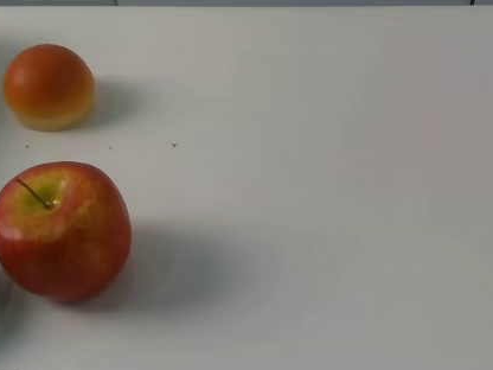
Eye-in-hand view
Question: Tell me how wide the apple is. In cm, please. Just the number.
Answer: 7.5

